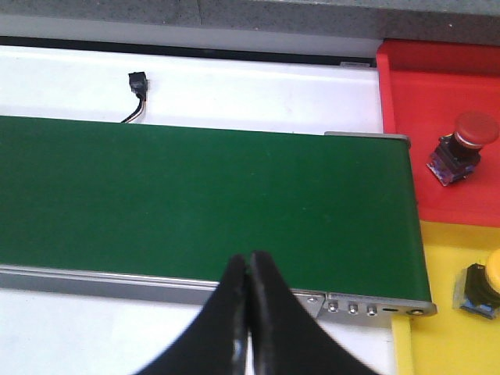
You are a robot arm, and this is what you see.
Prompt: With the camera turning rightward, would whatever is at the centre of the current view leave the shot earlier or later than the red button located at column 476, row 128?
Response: Earlier

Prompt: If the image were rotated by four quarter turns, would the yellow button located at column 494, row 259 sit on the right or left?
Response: Right

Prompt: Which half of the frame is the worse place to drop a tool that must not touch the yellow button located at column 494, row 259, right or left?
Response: Right

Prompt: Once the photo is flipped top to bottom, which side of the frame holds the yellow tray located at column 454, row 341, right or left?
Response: Right

